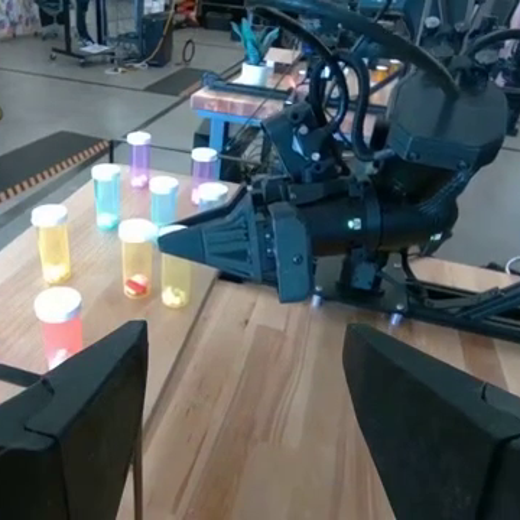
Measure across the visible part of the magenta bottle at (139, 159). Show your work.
Actual size ≈ 6.6 cm
Edges: (139, 132), (139, 188)
Size in pixels = 188 − 132 = 56 px
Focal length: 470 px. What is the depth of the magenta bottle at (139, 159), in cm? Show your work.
Depth = focal length × actual size ÷ size in pixels = 470 × 6.6 ÷ 56 = 55.4 cm
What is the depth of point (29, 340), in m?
0.334
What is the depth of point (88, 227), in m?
0.476
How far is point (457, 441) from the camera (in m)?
0.067
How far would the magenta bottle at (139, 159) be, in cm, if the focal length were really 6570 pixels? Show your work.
Depth = focal length × actual size ÷ size in pixels = 6570 × 6.6 ÷ 56 = 774.3 cm
